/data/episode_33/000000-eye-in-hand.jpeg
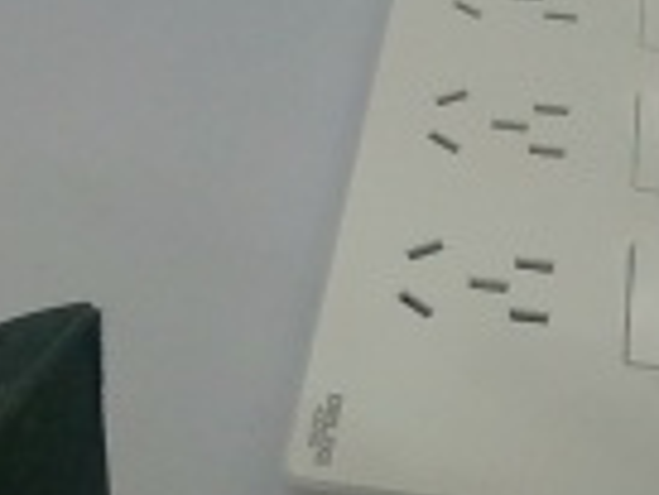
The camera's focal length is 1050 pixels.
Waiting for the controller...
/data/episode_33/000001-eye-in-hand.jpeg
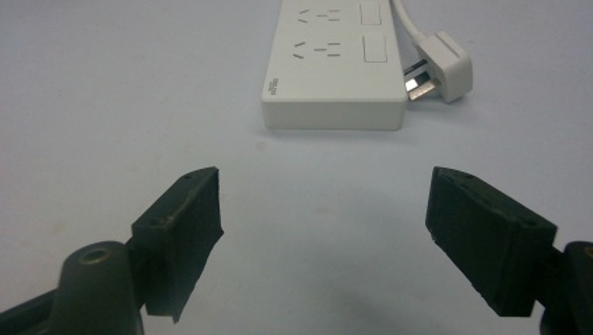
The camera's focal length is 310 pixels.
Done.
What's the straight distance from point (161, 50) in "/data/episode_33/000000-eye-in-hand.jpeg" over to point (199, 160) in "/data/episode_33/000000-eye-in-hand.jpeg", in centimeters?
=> approximately 4.3 cm
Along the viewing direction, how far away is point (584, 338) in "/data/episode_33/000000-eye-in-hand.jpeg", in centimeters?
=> approximately 20.7 cm
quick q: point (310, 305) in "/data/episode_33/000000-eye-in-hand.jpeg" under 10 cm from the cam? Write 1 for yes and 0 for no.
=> 0
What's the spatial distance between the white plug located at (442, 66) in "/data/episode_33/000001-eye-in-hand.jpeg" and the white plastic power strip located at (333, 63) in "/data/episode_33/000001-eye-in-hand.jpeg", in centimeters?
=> approximately 6.4 cm
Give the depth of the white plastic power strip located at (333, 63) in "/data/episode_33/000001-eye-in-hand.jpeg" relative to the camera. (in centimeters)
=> approximately 19.4 cm
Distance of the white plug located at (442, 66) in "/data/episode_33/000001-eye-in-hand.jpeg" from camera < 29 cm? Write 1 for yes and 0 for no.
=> 1
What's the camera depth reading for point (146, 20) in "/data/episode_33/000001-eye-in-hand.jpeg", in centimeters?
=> approximately 30.0 cm
